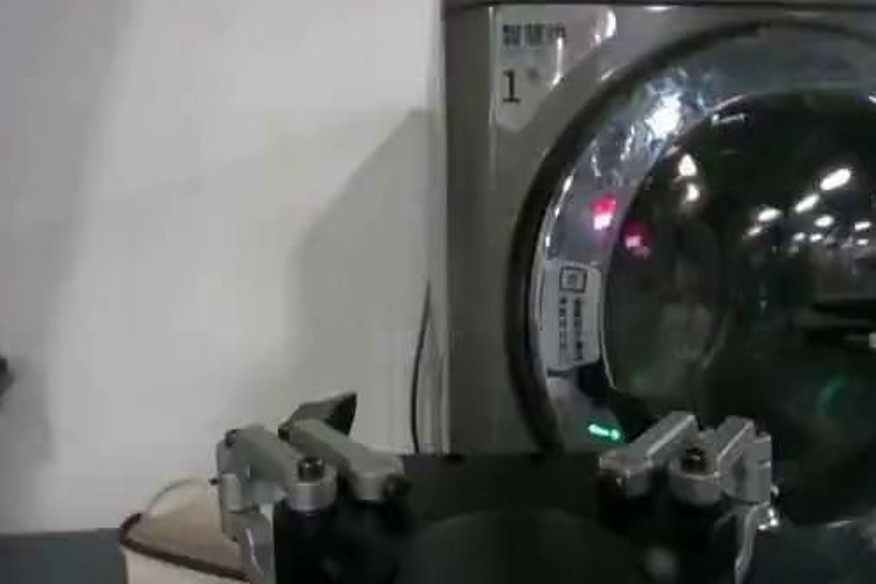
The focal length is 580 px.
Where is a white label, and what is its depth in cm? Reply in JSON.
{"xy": [572, 278], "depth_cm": 55.8}
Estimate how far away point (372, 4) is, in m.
1.458
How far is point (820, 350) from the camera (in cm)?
63.0
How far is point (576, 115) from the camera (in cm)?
59.1
